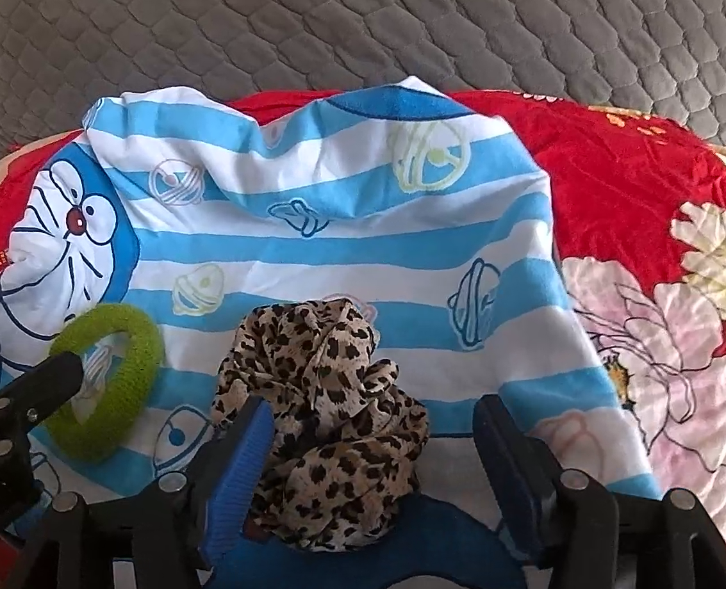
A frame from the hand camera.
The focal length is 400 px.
[request] For this image, is the camera closer to the leopard-print scrunchie at [320, 430] or not, when compared with the point at [390, 130]? True or false?
[reply] true
[request] Next: the point at [539, 141] or the red floral blanket at [637, 212], which is closer to the camera?
[reply] It looks like the red floral blanket at [637, 212] is nearer.
[request] How far away does the point at [653, 344] sit from the point where this was shot in centimeters?
[reply] I'd say 15.0 centimeters.
[request] What is the depth value of the point at [269, 481] in centimeters?
[reply] The camera is 11.0 centimeters from the point at [269, 481].
